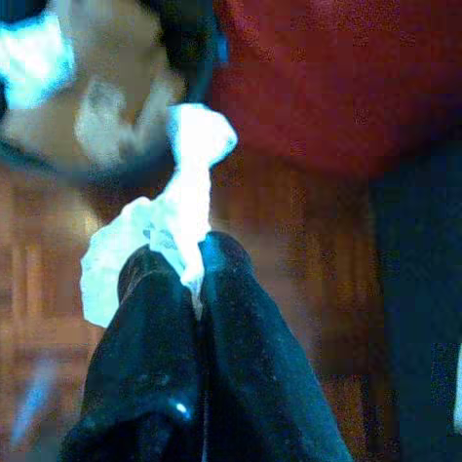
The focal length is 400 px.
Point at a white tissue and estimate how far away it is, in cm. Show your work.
Pixel: (32, 57)
Edge pixels: (21, 22), (47, 97)
Size in the image = sqrt((47 - 21)^2 + (97 - 22)^2) = 79 px
Physical size ≈ 9.5 cm
Depth = focal length * physical size / size in the image = 400 * 9.5 / 79 = 48.1 cm
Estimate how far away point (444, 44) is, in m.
0.37
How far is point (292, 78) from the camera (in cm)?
46.2
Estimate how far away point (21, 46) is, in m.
0.46
